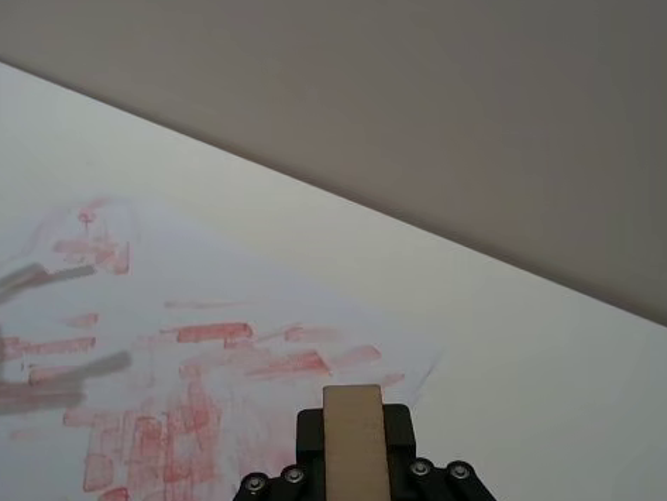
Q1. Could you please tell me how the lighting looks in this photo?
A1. Rather dim, with soft shadows

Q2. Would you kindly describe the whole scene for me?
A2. A white surface with a straight, slanting edge meets a plain grey-brown area above it. On the left lies a pale sheet covered in reddish, brush-like marks, with grey shadows falling across its left side. At the bottom, a black gripper holds a tan, rectangular block.

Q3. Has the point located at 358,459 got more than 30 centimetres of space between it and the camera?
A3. Nope.

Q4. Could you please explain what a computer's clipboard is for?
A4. It temporarily holds copied or cut content so that you can paste it elsewhere.

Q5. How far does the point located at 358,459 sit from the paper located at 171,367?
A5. 17.3 centimetres.

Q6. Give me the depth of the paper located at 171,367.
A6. 28.8 centimetres.

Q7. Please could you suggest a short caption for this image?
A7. Robot gripper over red-marked paper

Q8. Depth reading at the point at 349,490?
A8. 13.6 centimetres.

